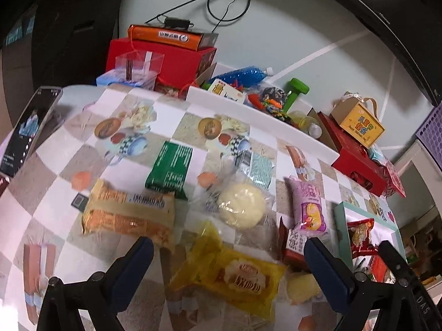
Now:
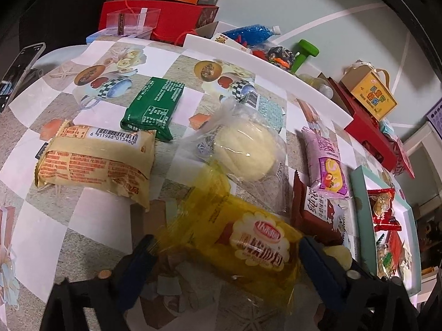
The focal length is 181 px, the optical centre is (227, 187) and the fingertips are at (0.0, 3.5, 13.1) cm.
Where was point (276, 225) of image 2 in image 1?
[254, 265]
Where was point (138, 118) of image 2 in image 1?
[160, 183]
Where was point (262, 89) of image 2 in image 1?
[256, 142]
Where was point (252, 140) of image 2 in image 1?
[245, 200]
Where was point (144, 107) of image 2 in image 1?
[163, 172]
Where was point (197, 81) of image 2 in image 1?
[201, 139]
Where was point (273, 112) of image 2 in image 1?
[264, 167]
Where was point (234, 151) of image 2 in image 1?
[232, 209]
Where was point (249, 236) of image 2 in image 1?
[235, 275]
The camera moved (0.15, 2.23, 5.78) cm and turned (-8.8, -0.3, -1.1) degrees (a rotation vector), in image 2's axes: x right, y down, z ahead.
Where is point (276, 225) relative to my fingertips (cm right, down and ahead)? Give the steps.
Match in image 1: (254, 265)
Lens distortion: too large to triangulate
Depth: about 11.2 cm
Right of the camera: about 3.2 cm
Down from the camera: about 2.4 cm
Offset = (right, down, depth) - fingertips = (3.2, 2.4, 11.2) - (0.0, 3.5, 13.1) = (3.2, -1.1, -1.9) cm
Would the fingertips close on that exact spot? maybe
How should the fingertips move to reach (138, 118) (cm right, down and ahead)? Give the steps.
Match in image 1: (160, 183)
Lens distortion: too large to triangulate
Depth: about 12.8 cm
Right of the camera: about -7.3 cm
Down from the camera: about -5.7 cm
Offset = (right, down, depth) - fingertips = (-7.3, -5.7, 12.8) - (0.0, 3.5, 13.1) = (-7.3, -9.2, -0.3) cm
Would the fingertips close on that exact spot? no
